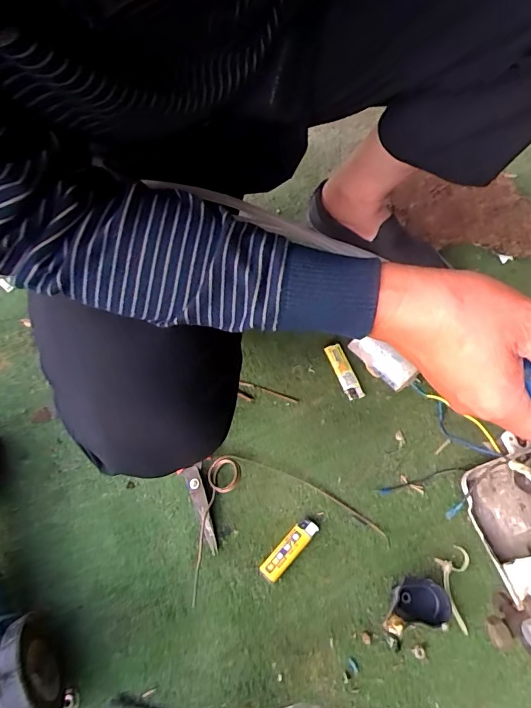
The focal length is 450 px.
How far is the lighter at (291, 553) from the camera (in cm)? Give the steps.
Endpoints: (313, 520), (264, 578)
Actual span: about 8.9 cm
Span in pixels = sqrt((313 - 264)^2 + (578 - 520)^2) = 76 px
Distance = focal length * actual span / span in pixels = 450 * 8.9 / 76 = 52.7 cm
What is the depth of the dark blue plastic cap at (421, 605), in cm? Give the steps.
Endpoints: (391, 604), (451, 604)
Actual span: about 6.7 cm
Span in pixels = 451 - 391 = 60 px
Distance = focal length * actual span / span in pixels = 450 * 6.7 / 60 = 50.2 cm
